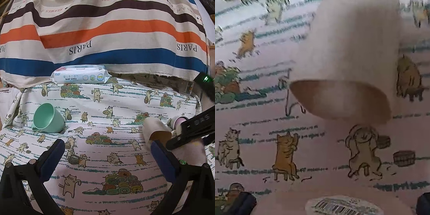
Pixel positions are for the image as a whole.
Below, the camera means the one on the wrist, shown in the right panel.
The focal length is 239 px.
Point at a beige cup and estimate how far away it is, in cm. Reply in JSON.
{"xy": [353, 55], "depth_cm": 13.9}
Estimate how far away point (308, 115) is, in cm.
21.1
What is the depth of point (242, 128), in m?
0.23
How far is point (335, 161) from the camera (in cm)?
19.1
